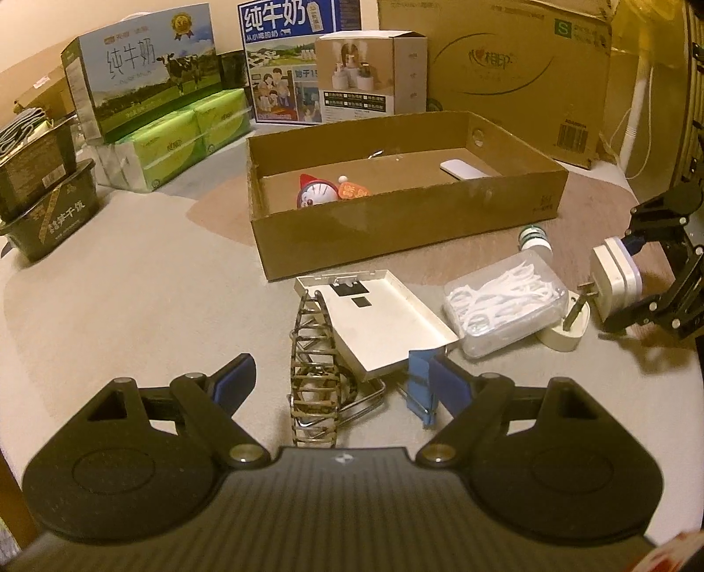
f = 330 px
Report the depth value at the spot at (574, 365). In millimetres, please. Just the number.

196

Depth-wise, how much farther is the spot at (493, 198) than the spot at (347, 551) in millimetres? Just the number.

243

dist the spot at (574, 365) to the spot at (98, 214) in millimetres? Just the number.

632

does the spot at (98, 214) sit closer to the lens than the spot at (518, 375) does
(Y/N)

N

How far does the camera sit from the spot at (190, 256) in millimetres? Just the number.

311

